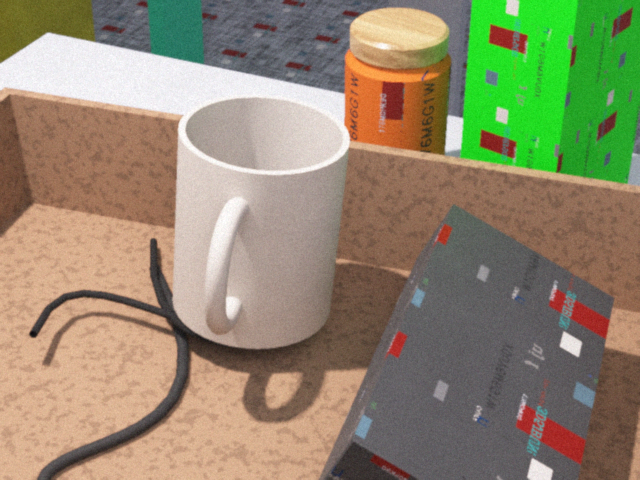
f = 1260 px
Q1. I'd like to know which is nearer the camera: the jar at pixel (x=398, y=80) or the mug at pixel (x=260, y=217).
A1. The mug

Q2. What's the z-distance of the spot at (x=88, y=304) from the camera?
A2. ~67 cm

Q3. How much is the distance from the jar at pixel (x=398, y=80) to the spot at (x=501, y=263)?
A3. ~15 cm

Q4. How much more depth does the spot at (x=452, y=100) have than the spot at (x=501, y=263)?
A4. ~183 cm

Q5. Please determine how far apart the spot at (x=348, y=334) and the mug at pixel (x=260, y=217) are.
A5. ~10 cm

Q6. Give me the direct distance from the spot at (x=499, y=344) to the spot at (x=556, y=319).
A6. ~4 cm

Q7. how far the spot at (x=88, y=304) from the spot at (x=452, y=100)
A7. ~182 cm

Q8. What distance is the spot at (x=556, y=319) from the camera at?
A8. ~58 cm

